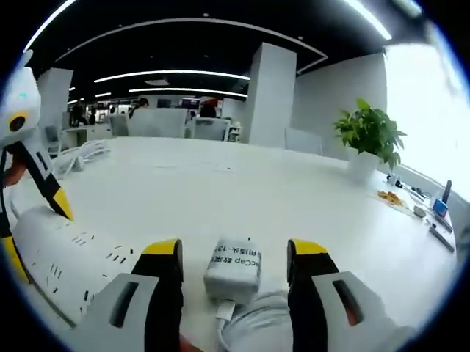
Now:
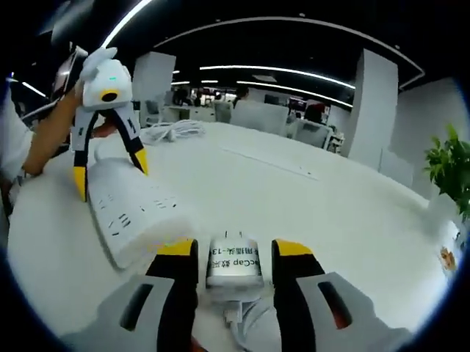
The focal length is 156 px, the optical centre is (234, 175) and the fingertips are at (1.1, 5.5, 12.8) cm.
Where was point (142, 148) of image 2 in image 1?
[58, 187]
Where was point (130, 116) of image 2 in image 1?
[38, 147]
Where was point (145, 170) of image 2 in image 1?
[69, 215]
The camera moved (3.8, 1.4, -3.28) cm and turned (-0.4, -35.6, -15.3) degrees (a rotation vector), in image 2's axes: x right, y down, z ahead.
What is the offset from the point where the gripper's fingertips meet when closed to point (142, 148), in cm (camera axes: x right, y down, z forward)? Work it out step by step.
Same point in image 1: (58, 187)
Lens distortion: too large to triangulate
Depth by eye ≈ 21.7 cm
Right of the camera ≈ -14.9 cm
Down from the camera ≈ -4.4 cm
From the fingertips = (right, down, depth) - fingertips = (-14.9, -4.4, 21.7) - (1.1, 5.5, 12.8) = (-16.0, -9.9, 8.9) cm
Is that point where the fingertips would close? no
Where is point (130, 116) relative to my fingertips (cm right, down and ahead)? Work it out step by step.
Same point in image 1: (38, 147)
Lens distortion: too large to triangulate
Depth by eye ≈ 19.5 cm
Right of the camera ≈ -16.6 cm
Down from the camera ≈ -9.5 cm
From the fingertips = (right, down, depth) - fingertips = (-16.6, -9.5, 19.5) - (1.1, 5.5, 12.8) = (-17.7, -15.0, 6.7) cm
Is that point where the fingertips would close? no
